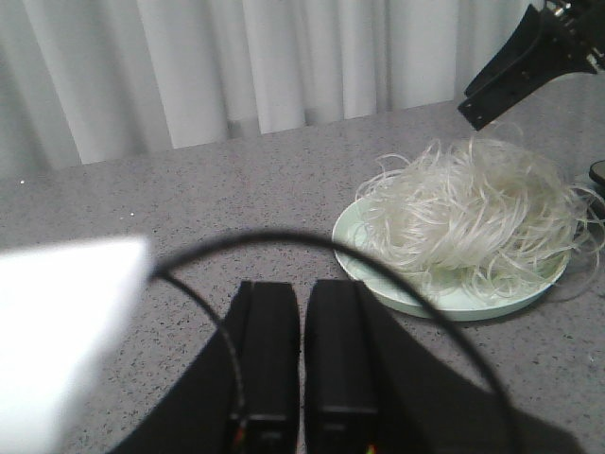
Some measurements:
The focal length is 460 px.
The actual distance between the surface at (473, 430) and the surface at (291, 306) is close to 1.9 inches.
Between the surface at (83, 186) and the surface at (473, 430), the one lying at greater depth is the surface at (83, 186).
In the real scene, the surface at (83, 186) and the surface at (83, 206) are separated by 2.3 inches, point to point.
